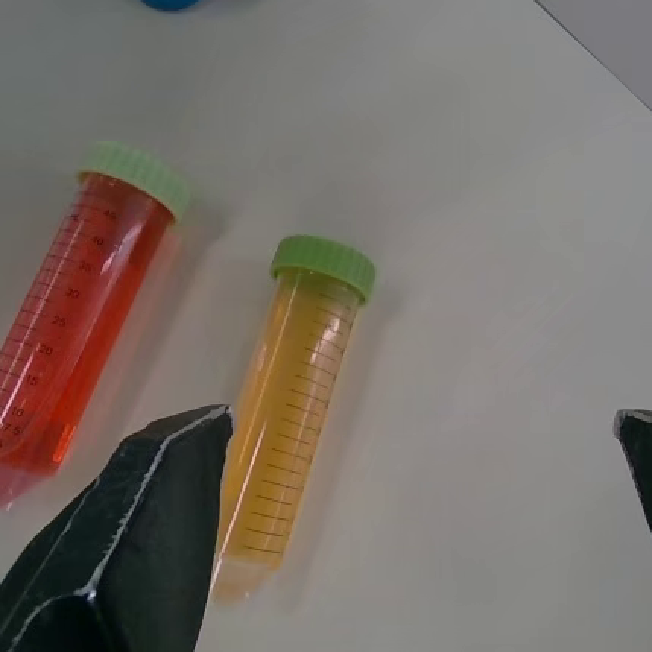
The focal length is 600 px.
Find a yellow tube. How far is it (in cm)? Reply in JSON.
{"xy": [291, 415], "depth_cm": 19.3}
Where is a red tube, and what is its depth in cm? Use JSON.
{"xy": [63, 339], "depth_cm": 17.8}
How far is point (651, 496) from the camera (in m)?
0.092
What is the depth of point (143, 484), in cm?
6.8
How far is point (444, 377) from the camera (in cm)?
22.2
